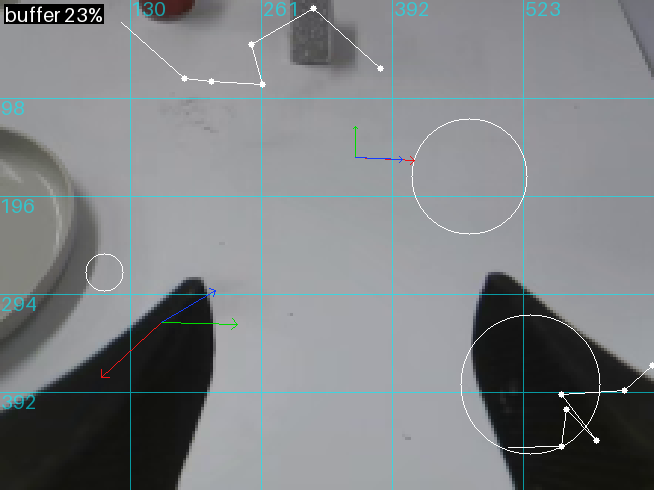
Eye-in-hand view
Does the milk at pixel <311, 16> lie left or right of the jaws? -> Left
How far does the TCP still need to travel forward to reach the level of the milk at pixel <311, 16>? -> About 16.1 inches
